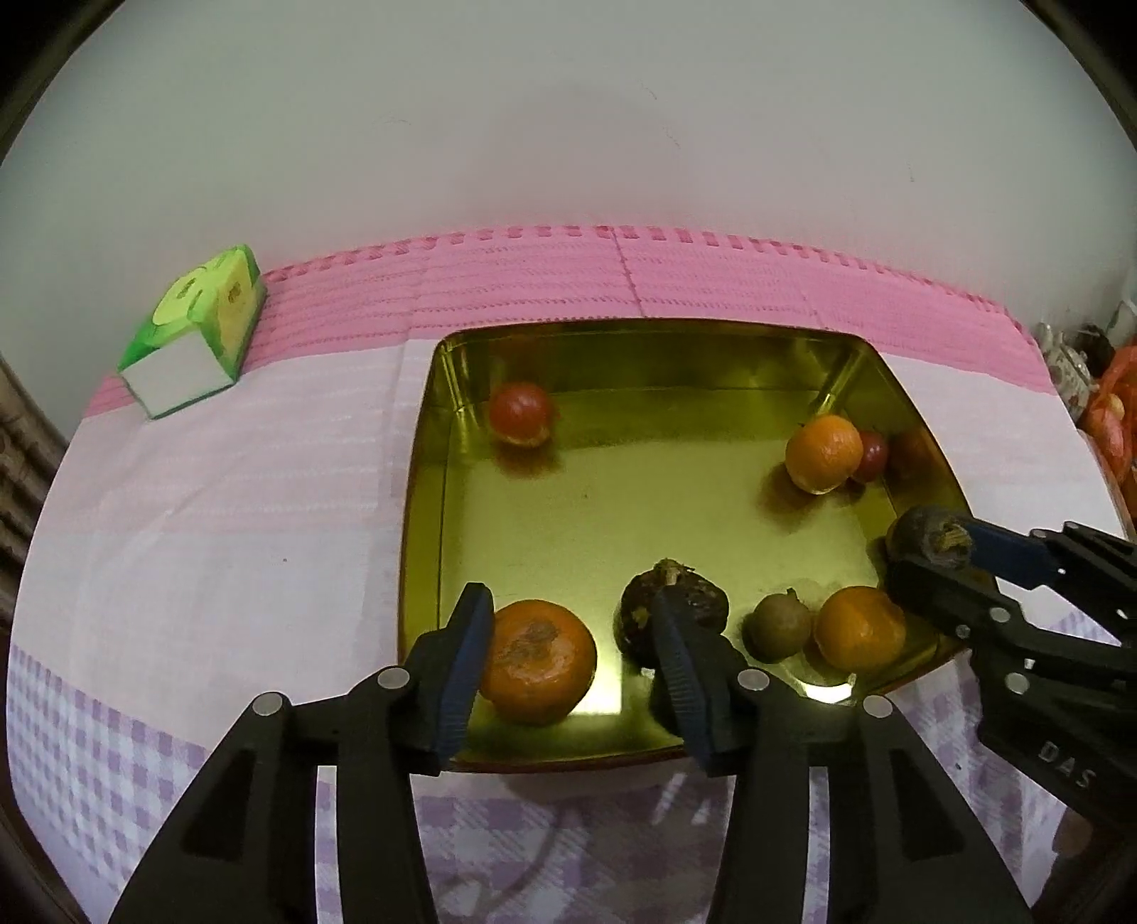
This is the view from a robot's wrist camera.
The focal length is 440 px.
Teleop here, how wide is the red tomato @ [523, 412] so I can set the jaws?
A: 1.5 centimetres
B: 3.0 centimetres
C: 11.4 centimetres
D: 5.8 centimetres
B

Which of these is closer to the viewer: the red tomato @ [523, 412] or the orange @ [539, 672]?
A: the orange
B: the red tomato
A

